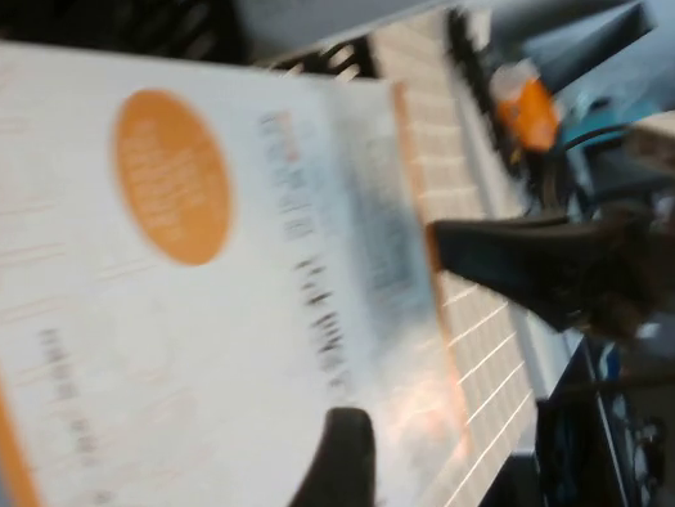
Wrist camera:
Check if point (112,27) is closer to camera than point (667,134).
yes
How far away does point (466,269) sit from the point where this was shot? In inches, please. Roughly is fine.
16 inches
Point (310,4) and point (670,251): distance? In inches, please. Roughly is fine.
8 inches
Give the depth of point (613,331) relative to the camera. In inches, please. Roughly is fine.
15 inches
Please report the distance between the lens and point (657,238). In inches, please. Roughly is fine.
15 inches
